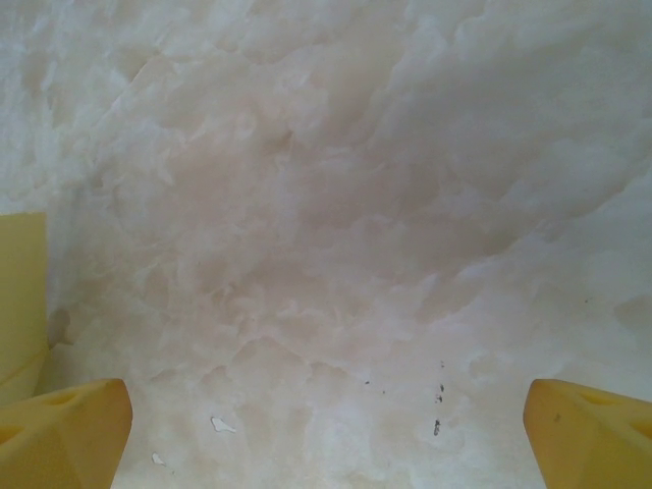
Prompt: Fingertips to the white fleck near <220, 427>, what's the distance? (Unit: meters) No need to be exact.
Response: 0.14 m

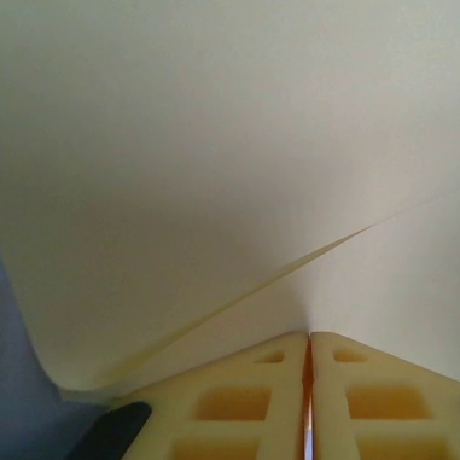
Prompt: Fingertips to the pale sheet near <202, 83>, what's the distance? (Unit: meters) No need to be exact.
Response: 0.06 m

